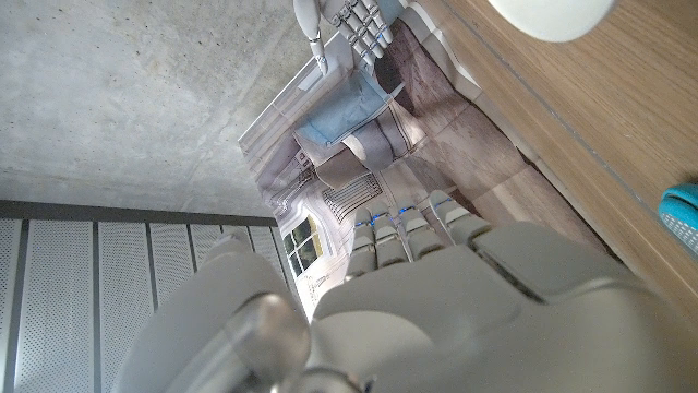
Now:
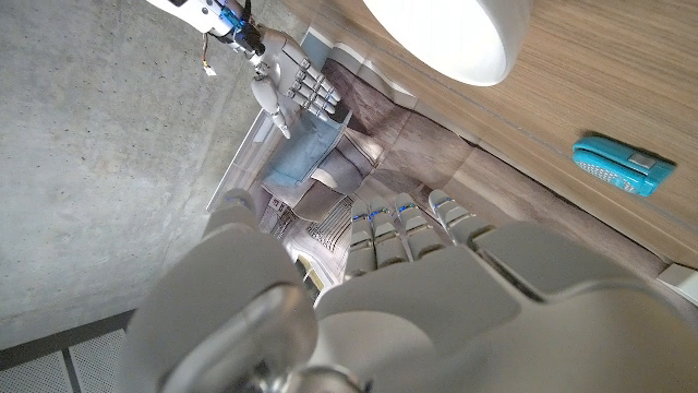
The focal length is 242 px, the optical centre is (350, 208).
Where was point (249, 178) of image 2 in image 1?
[284, 124]
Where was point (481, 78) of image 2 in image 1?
[564, 27]
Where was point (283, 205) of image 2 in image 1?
[307, 161]
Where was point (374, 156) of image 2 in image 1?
[413, 140]
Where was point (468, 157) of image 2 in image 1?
[517, 174]
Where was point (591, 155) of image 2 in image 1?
[687, 208]
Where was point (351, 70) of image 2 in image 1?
[417, 37]
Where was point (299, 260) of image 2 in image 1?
[307, 219]
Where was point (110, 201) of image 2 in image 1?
[155, 103]
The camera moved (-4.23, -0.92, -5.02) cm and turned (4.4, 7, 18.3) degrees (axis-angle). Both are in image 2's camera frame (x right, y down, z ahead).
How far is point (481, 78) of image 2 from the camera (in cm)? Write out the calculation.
In image 1: (564, 27)
Lens distortion: small, but non-square pixels can throw off triangulation
Depth ~ 20.0 cm
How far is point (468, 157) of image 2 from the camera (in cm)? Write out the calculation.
In image 1: (517, 174)
Lens distortion: small
Without the rotation = (517, 174) rotated by (-4.4, -7, -18.3) degrees = (461, 152)
Shift in x = 461 - 468 = -7 px, too small to triangulate
Depth ~ 70.3 cm
